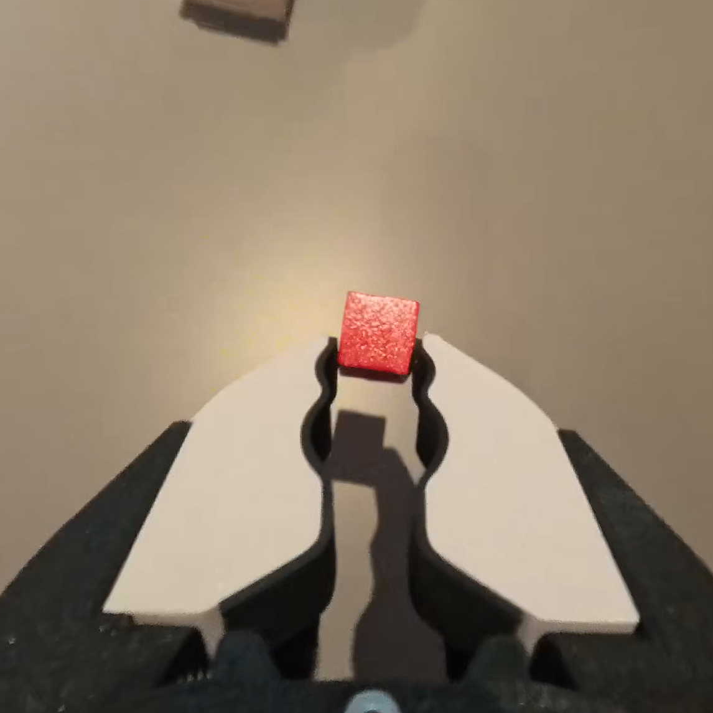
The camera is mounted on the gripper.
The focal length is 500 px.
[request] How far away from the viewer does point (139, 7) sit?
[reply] ~25.4 centimetres
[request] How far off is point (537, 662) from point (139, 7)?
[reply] ~30.9 centimetres
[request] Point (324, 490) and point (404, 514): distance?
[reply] ~12.2 centimetres
